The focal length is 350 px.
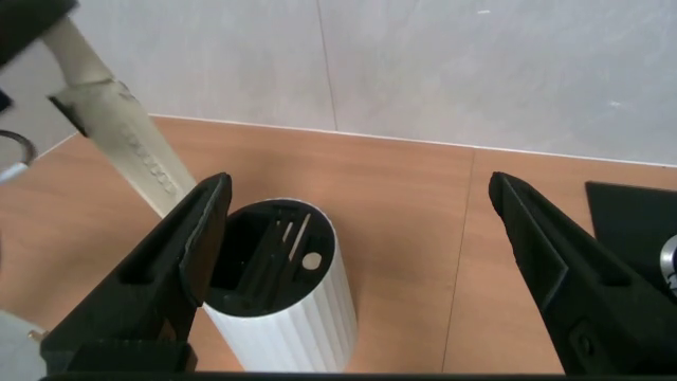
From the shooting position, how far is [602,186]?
591mm

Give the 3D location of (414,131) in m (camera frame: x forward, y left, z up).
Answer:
(0.718, -0.157, 0.123)

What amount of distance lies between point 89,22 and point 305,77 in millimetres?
593

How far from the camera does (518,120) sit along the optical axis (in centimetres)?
62.7

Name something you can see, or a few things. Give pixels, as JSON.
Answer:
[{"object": "blade", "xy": [128, 133]}]

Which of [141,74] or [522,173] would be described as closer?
[522,173]

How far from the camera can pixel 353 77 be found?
68.6 cm

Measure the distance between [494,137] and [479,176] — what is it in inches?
3.26

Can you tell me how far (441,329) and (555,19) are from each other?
480mm

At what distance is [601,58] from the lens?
520 mm

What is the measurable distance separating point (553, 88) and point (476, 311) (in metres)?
0.389

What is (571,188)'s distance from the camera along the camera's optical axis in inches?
23.91

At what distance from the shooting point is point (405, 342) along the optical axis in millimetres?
458

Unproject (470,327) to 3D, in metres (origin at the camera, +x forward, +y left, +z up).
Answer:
(0.462, -0.176, -0.183)

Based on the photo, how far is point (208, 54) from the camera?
30.48 inches

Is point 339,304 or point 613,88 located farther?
point 613,88

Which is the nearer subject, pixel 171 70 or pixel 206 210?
pixel 206 210

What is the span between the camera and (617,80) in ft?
1.747
